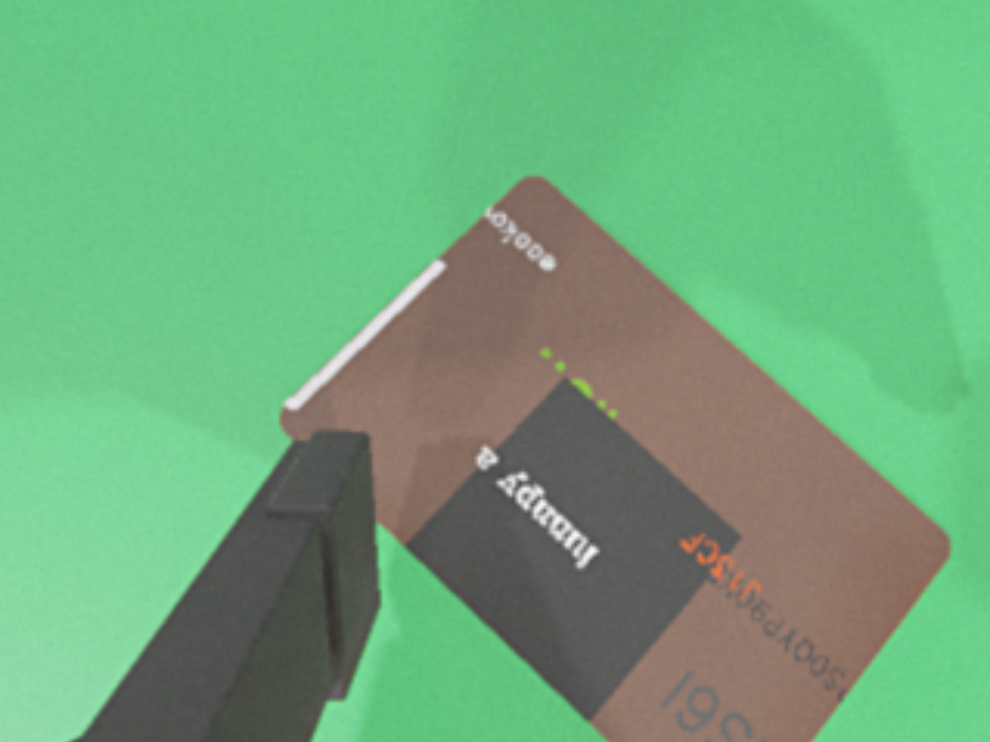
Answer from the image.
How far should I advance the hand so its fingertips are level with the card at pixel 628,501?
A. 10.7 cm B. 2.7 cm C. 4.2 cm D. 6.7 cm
B

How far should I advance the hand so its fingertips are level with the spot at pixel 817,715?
1.2 cm.

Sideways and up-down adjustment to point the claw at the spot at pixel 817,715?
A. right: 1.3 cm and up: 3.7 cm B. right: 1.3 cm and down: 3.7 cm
B

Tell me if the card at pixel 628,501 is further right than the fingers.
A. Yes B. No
B

